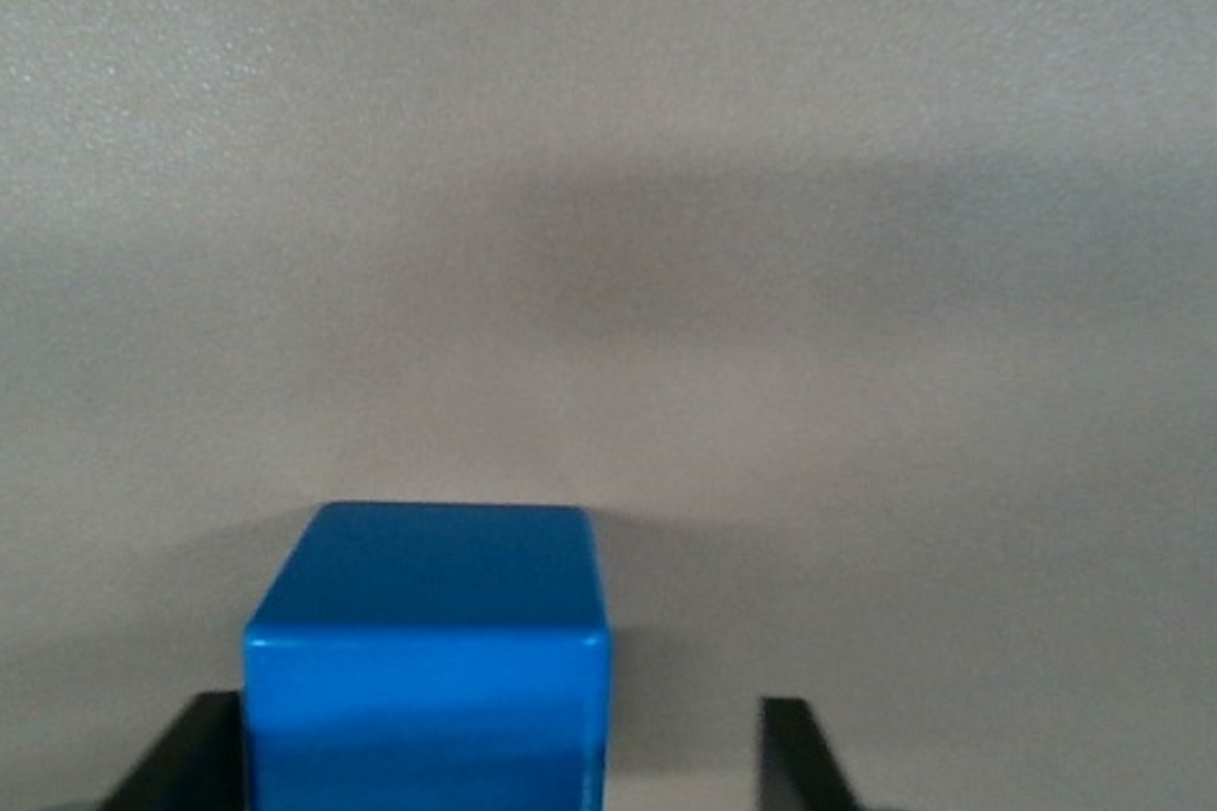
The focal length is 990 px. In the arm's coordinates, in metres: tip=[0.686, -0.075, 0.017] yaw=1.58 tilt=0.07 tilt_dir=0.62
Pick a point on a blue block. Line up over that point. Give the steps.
Blue block: pixel (424, 756)
Where the gripper would land: (513, 732)
Error right in the image ≈ -0.011 m
Error up in the image ≈ 0.014 m, ignoring height (the point only appears below the landing spot because of the viewpoint)
Image right, in the arm's axes = (cos(yaw), sin(yaw)) = (cos(1.58), sin(1.58)) = (-0.009, 1.000)
Image up, in the arm's axes = (-sin(yaw), cos(yaw)) = (-1.000, -0.009)
Move = error right × image right + error up × image up = -0.011 × (-0.009, 1.000) + 0.014 × (-1.000, -0.009) = (-0.014, -0.011) m
Target = tip + move = (0.686, -0.075) + (-0.014, -0.011) = (0.672, -0.086) m
Distance to move = √((-0.014)² + (-0.011)²) = 0.018 m
Lined up before the move (within 0.02 m)? 0.018 < 0.02, so yes
